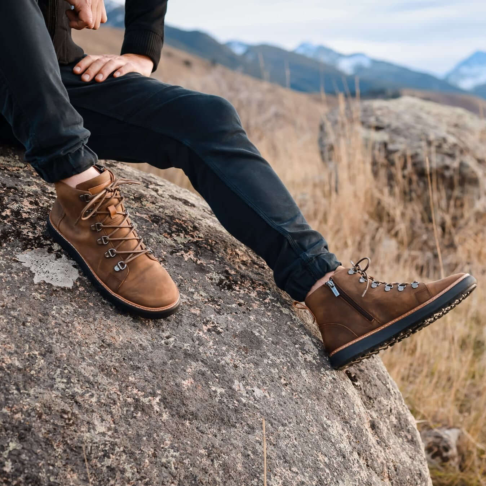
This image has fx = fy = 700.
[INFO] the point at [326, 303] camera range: 1.34 m
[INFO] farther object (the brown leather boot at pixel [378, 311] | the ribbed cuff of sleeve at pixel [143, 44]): The ribbed cuff of sleeve
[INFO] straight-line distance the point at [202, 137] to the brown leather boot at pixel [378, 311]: 0.48 m
